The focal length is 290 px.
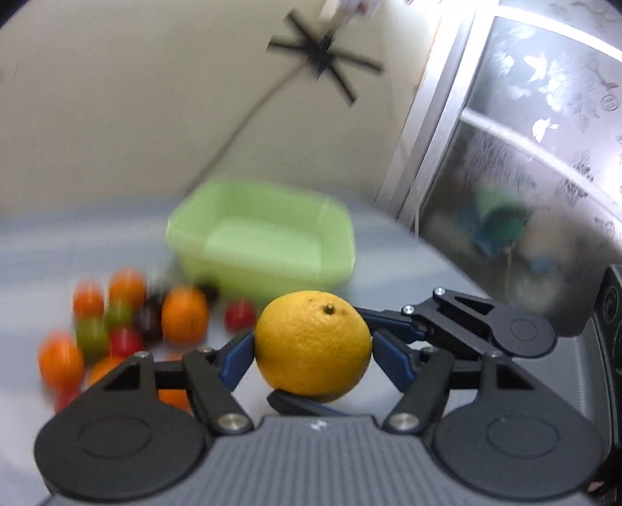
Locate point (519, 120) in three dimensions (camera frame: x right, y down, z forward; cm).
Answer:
(37.1, -27.3, 38.8)

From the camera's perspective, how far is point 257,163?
0.446 m

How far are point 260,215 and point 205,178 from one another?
0.437ft

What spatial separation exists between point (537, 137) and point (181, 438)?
59.3cm

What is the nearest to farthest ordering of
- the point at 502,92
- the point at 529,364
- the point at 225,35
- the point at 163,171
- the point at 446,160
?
the point at 529,364, the point at 225,35, the point at 163,171, the point at 502,92, the point at 446,160

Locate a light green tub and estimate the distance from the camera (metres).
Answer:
(264, 245), 0.343 metres

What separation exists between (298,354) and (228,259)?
117 mm

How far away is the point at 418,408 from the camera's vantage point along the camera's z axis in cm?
6.4

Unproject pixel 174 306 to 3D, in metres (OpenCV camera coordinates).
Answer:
(-0.102, 0.027, 0.188)

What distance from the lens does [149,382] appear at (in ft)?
0.231

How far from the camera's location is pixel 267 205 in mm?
360

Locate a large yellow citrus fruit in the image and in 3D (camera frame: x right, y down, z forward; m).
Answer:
(313, 346), at (-0.002, 0.033, 0.121)

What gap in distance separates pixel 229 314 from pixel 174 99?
30.6 cm

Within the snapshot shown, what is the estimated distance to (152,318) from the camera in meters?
0.189

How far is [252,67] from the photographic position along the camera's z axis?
0.335 meters

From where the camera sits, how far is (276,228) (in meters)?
0.374

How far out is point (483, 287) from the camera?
1.755 ft

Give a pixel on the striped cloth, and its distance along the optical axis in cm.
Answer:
(388, 249), 41.9 cm

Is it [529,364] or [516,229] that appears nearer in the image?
[529,364]
